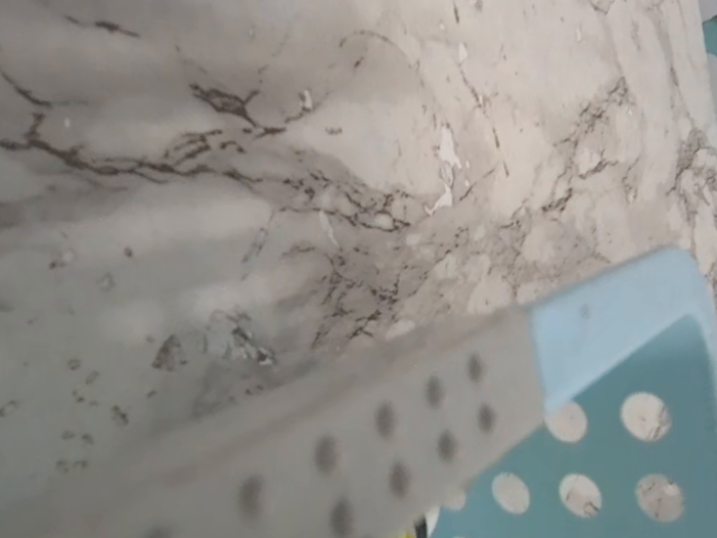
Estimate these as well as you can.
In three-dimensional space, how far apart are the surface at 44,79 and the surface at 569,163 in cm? 21.4
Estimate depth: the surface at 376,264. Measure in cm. 18.3
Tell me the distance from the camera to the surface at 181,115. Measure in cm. 14.4
